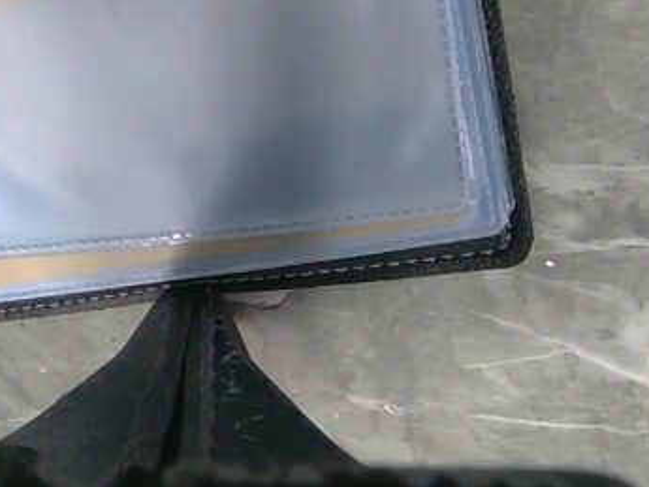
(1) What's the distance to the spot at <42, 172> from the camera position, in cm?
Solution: 12.3 cm
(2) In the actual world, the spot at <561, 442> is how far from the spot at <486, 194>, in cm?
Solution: 6.5 cm
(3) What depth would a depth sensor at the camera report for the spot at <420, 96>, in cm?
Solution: 11.5 cm
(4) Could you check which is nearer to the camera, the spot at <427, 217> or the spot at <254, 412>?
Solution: the spot at <254, 412>
